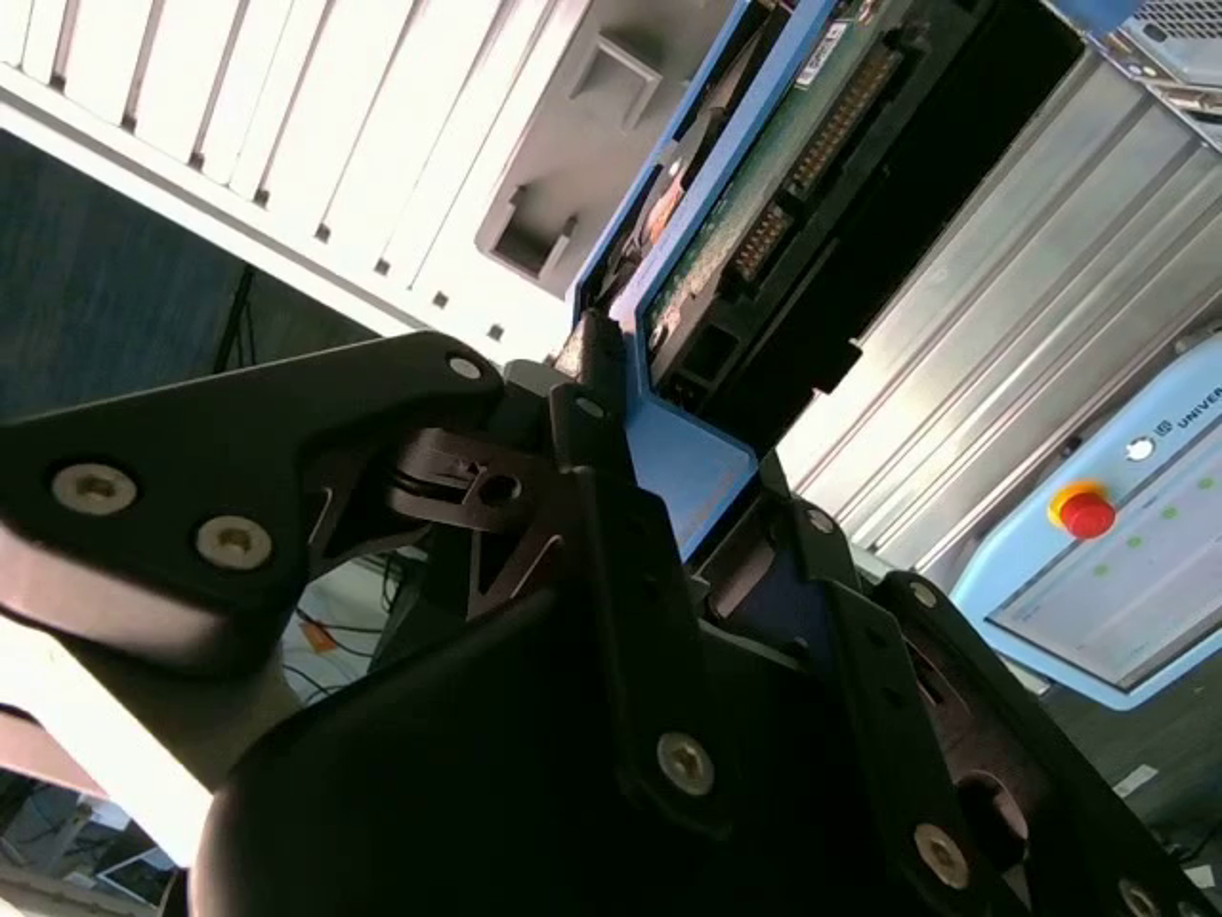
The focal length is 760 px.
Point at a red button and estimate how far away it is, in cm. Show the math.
Location: (1089, 514)
Opposite edges: (1070, 532), (1104, 498)
Size in the image = sqrt((1104 - 1070)^2 + (532 - 498)^2) = 48 px
Real size: about 2.8 cm
Distance from the camera = focal length * real size / size in the image = 760 * 2.8 / 48 = 44.3 cm
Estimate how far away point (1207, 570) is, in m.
0.524
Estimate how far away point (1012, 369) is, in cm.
48.5
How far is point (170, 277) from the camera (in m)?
1.309
